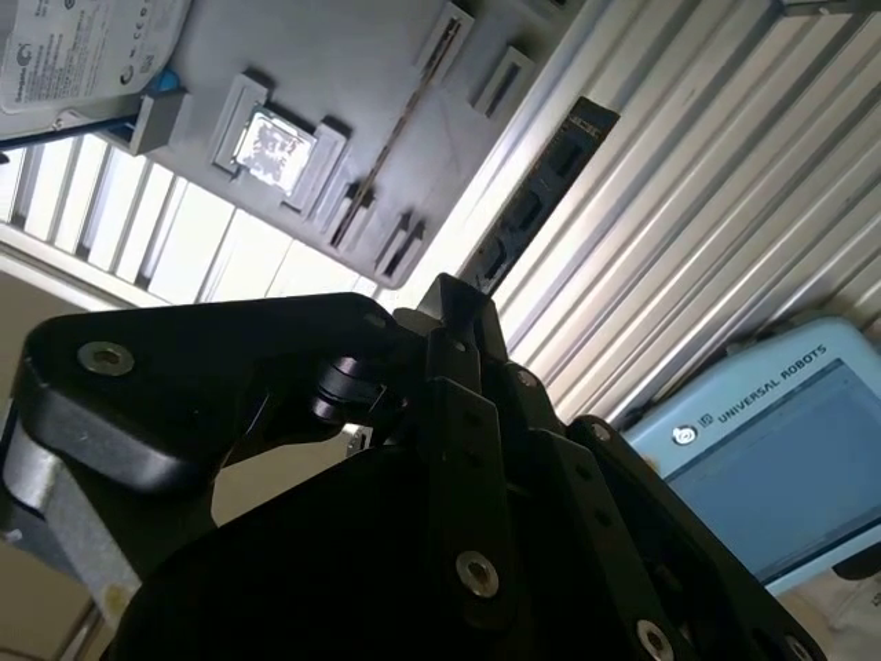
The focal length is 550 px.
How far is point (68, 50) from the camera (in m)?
0.205
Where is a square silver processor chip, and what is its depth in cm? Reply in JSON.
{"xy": [273, 150], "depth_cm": 30.0}
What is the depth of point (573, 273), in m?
0.355
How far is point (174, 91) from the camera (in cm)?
28.5
